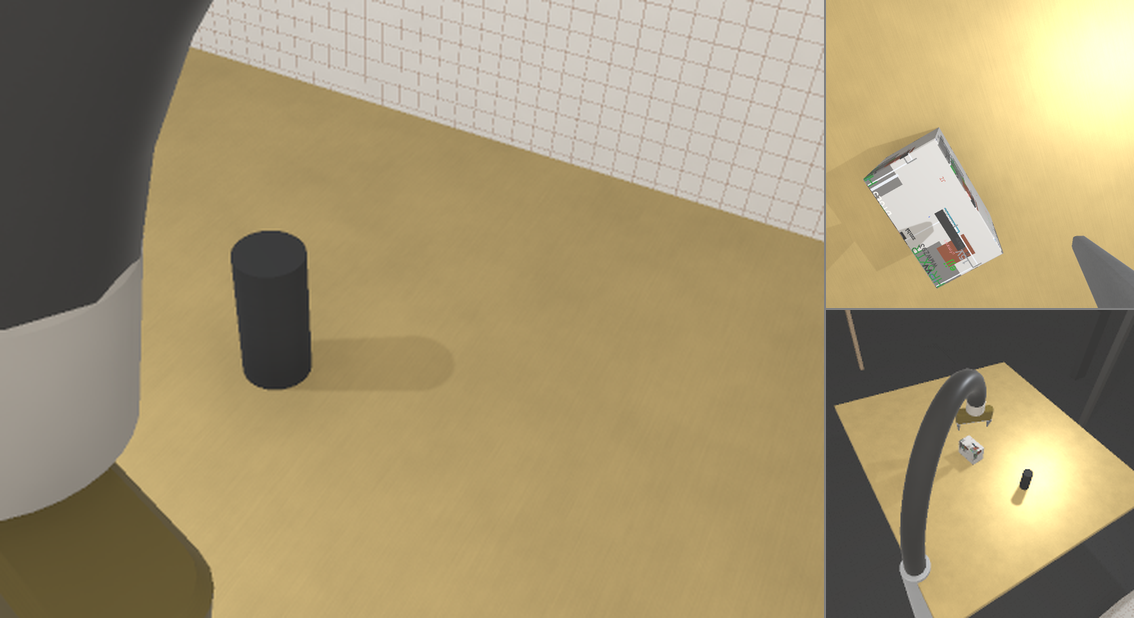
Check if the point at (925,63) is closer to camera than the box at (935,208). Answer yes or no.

no

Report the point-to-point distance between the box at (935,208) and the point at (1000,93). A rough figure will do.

113 millimetres

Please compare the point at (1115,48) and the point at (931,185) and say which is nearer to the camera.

the point at (931,185)

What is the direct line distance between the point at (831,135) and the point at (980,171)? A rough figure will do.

132 millimetres

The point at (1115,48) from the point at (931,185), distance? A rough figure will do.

190 millimetres

